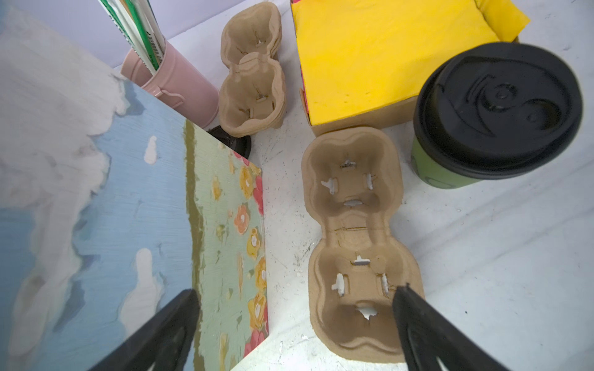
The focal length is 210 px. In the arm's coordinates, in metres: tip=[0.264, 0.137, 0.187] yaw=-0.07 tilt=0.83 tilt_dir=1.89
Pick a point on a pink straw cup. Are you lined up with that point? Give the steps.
Pink straw cup: at (176, 83)
Spot straight below the gripper: (346, 264)
Error right in the image ≈ -0.214 m
Error up in the image ≈ 0.236 m
Image right, in the arm's axes = (cos(yaw), sin(yaw)) = (cos(-0.07), sin(-0.07)) = (0.998, -0.070)
Image up, in the arm's axes = (-sin(yaw), cos(yaw)) = (0.070, 0.998)
Move = error right × image right + error up × image up = -0.214 × (0.998, -0.070) + 0.236 × (0.070, 0.998) = (-0.197, 0.251) m
Target = tip + move = (0.264, 0.137) + (-0.197, 0.251) = (0.067, 0.388) m
Length of the move = √((-0.197)² + 0.251²) = 0.319 m
Lined up (within 0.02 m)? 0.319 ≥ 0.02, so no
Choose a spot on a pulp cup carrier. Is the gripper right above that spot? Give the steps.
Pulp cup carrier: at (356, 240)
Spot straight below the gripper: (346, 264)
Error right in the image ≈ 0.018 m
Error up in the image ≈ 0.025 m
Image right, in the arm's axes = (cos(yaw), sin(yaw)) = (cos(-0.07), sin(-0.07)) = (0.998, -0.070)
Image up, in the arm's axes = (-sin(yaw), cos(yaw)) = (0.070, 0.998)
Move = error right × image right + error up × image up = 0.018 × (0.998, -0.070) + 0.025 × (0.070, 0.998) = (0.020, 0.024) m
Target = tip + move = (0.264, 0.137) + (0.020, 0.024) = (0.284, 0.161) m
Length of the move = √(0.020² + 0.024²) = 0.031 m
Lined up (within 0.02 m)? 0.031 ≥ 0.02, so no
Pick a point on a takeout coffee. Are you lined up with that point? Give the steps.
Takeout coffee: at (495, 115)
Spot straight below the gripper: (346, 264)
Error right in the image ≈ 0.115 m
Error up in the image ≈ 0.093 m
Image right, in the arm's axes = (cos(yaw), sin(yaw)) = (cos(-0.07), sin(-0.07)) = (0.998, -0.070)
Image up, in the arm's axes = (-sin(yaw), cos(yaw)) = (0.070, 0.998)
Move = error right × image right + error up × image up = 0.115 × (0.998, -0.070) + 0.093 × (0.070, 0.998) = (0.121, 0.085) m
Target = tip + move = (0.264, 0.137) + (0.121, 0.085) = (0.385, 0.222) m
Length of the move = √(0.121² + 0.085²) = 0.148 m
Lined up (within 0.02 m)? 0.148 ≥ 0.02, so no
